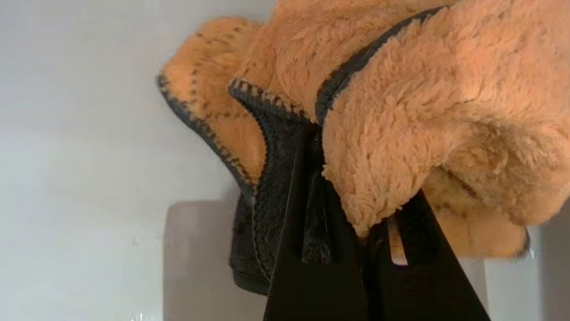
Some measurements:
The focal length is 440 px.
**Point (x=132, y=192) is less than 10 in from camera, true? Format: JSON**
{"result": true}

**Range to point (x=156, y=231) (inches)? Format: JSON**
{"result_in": 6.6}

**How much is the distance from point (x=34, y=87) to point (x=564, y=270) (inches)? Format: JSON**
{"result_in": 8.3}

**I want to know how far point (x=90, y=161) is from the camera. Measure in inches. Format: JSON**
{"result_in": 6.7}

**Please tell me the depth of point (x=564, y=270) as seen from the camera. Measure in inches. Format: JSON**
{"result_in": 6.2}

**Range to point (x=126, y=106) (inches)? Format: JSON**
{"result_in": 6.9}

